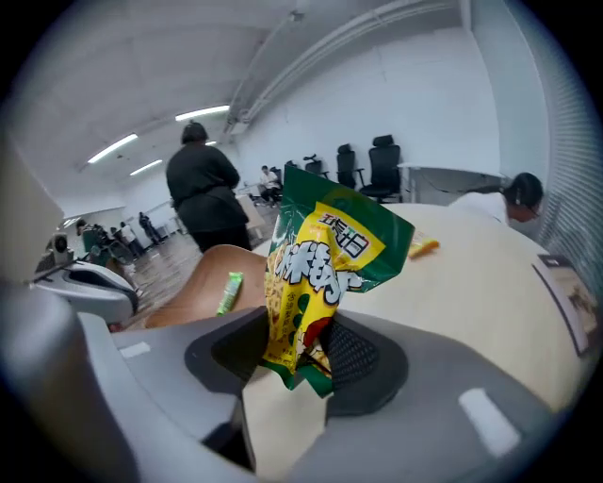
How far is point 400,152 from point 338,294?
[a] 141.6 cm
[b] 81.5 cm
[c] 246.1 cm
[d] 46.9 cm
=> [c]
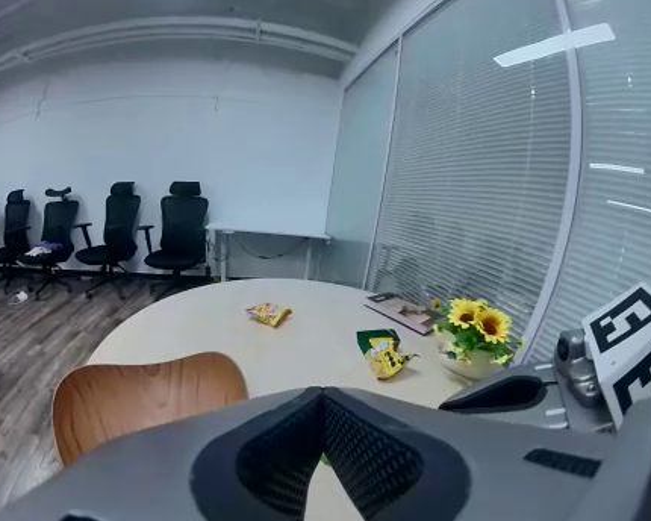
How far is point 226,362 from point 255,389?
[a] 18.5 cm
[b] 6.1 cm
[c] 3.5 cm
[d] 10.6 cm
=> [d]
